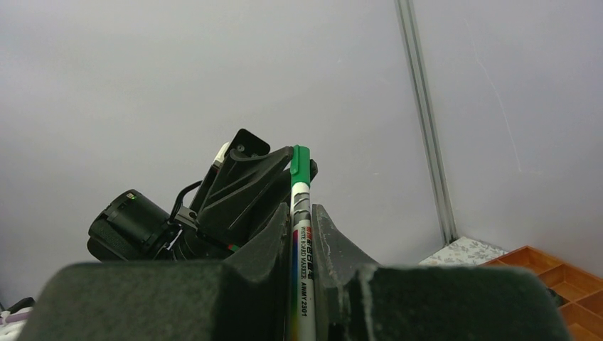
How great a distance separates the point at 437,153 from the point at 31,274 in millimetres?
967

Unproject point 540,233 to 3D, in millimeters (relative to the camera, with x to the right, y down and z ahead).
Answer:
(533, 134, 686)

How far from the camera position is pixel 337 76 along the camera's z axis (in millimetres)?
751

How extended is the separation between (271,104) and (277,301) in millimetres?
656

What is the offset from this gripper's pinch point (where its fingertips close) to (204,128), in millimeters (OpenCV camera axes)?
(-211, -114, 500)

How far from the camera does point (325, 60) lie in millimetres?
734

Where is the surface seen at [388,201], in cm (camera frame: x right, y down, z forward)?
(23.3, 7.6, 85.3)

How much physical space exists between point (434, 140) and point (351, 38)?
1.186ft

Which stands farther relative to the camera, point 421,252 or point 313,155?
point 421,252

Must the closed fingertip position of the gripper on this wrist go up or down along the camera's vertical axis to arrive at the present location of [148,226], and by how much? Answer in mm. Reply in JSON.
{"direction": "down", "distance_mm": 30}

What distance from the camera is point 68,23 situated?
54.6 centimetres

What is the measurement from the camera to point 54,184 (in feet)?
1.85

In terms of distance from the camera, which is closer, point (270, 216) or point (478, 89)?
point (270, 216)

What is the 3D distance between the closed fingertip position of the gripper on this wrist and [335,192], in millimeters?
643

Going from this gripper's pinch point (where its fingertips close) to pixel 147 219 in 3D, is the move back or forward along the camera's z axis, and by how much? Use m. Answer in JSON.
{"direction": "forward", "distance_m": 0.130}

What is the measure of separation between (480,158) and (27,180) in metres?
0.96

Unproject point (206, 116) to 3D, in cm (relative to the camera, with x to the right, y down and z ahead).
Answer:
(-20.7, -12.1, 64.9)

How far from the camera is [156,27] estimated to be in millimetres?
596

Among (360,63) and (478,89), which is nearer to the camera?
(478,89)

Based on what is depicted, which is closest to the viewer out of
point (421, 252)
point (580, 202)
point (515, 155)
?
point (580, 202)

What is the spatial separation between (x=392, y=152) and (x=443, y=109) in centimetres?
17.0

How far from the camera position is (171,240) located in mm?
287

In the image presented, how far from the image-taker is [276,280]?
7.2cm

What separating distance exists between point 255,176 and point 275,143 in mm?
512

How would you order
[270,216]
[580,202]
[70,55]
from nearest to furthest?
[270,216]
[70,55]
[580,202]

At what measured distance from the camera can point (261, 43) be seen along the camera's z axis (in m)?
0.67

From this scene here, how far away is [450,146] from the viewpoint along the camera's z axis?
83.1cm
